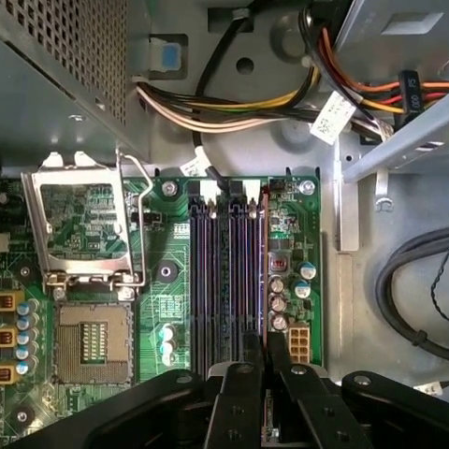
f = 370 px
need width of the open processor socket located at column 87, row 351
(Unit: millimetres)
40 mm.
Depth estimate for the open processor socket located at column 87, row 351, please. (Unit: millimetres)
191 mm.
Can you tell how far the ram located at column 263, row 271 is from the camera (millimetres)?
185 mm.
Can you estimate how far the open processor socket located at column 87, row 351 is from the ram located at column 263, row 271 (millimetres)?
100 mm.
